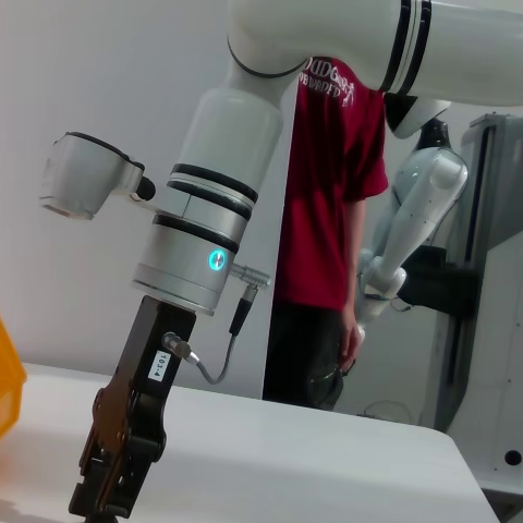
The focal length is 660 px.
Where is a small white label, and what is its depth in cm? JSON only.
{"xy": [157, 371], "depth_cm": 40.9}
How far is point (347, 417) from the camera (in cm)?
75.2
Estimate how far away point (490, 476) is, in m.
1.95
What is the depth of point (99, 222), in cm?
83.9
